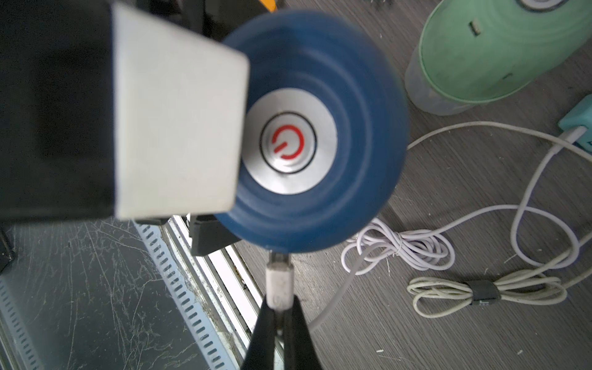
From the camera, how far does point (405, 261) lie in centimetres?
23.9

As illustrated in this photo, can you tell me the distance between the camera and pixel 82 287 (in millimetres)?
374

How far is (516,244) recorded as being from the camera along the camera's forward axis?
0.209 m

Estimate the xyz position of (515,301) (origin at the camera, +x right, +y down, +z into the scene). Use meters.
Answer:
(0.226, 0.104, 0.203)

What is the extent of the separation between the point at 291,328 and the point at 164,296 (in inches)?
13.37

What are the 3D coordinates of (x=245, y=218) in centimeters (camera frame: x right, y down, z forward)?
(-1.3, 1.0, 6.9)

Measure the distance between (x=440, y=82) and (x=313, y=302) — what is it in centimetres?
25.7

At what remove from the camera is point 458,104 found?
177 mm

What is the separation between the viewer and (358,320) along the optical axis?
254mm

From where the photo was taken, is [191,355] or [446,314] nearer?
[446,314]

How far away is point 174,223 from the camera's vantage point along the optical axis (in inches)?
12.67

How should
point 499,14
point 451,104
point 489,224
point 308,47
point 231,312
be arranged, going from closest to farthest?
1. point 308,47
2. point 499,14
3. point 451,104
4. point 489,224
5. point 231,312

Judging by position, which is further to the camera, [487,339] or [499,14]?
[487,339]

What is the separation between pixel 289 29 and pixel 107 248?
1.476 feet

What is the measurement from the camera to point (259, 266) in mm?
287

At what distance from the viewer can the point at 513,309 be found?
0.701 ft

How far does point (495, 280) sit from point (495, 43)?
0.719ft

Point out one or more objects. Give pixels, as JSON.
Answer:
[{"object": "white cable plug", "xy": [278, 278]}, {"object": "coiled white cable", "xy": [400, 253]}]
